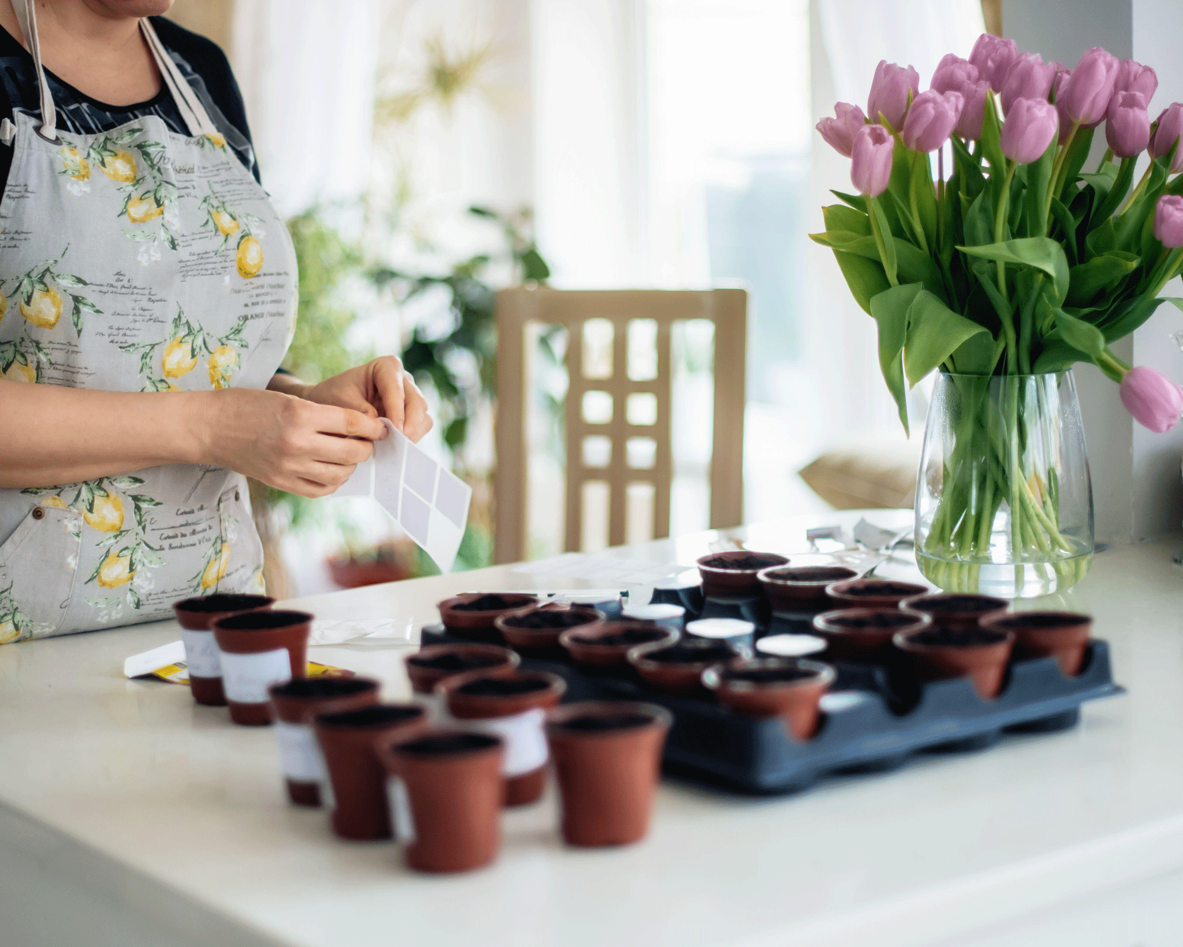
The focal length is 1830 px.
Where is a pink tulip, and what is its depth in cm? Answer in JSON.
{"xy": [1088, 87], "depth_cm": 159.4}
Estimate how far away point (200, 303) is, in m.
1.945
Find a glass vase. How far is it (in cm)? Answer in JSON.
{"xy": [1003, 485], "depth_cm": 170.5}
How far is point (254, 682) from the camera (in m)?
1.427
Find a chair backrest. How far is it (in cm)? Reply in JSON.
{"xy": [619, 393], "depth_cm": 260.1}
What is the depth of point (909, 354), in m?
1.618
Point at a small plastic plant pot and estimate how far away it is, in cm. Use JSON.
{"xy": [607, 768], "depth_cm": 118.3}
